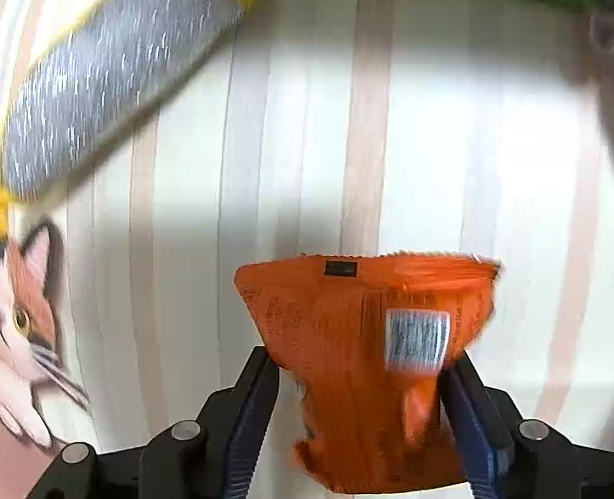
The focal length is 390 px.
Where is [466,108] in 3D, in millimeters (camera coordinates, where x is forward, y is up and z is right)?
(102, 42, 46)

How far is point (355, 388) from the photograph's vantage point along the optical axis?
0.293 feet

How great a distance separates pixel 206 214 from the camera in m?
0.12

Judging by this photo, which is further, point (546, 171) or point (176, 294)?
point (176, 294)

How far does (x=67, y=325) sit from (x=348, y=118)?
0.13 metres

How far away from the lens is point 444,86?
0.10m

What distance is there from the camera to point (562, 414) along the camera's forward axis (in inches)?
4.20

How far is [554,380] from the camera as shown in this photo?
10.6 cm

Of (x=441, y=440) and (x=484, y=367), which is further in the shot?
(x=484, y=367)

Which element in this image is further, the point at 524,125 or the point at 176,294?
the point at 176,294

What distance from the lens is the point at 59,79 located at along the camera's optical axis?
4.93 inches

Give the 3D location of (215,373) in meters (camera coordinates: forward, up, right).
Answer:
(0.126, -0.042, -0.032)

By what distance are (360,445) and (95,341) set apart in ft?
0.35

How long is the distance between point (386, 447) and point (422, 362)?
2.5 centimetres

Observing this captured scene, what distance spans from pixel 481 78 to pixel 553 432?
98mm

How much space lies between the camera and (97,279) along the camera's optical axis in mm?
131

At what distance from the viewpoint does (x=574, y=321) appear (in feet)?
0.34

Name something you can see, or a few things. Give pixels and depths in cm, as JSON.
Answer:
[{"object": "orange snack packet", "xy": [366, 330], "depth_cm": 8.7}]
